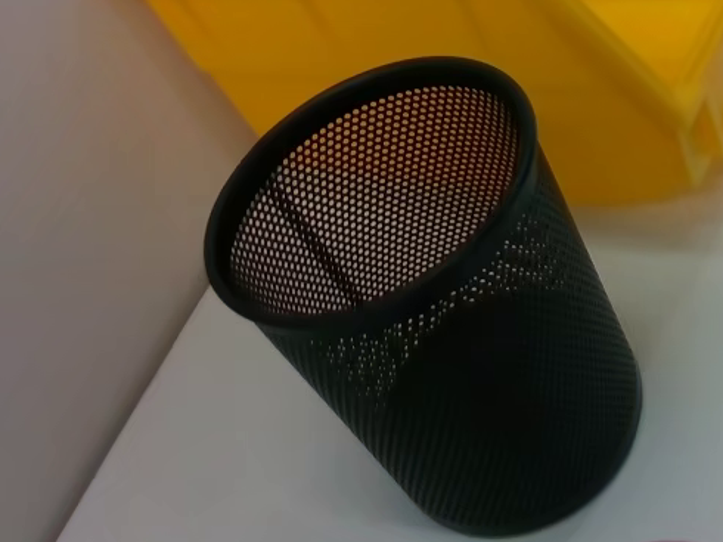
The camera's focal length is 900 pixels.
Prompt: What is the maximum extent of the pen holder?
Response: approximately 13.0 centimetres

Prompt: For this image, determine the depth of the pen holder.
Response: approximately 18.3 centimetres

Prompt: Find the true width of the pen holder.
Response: approximately 7.6 centimetres

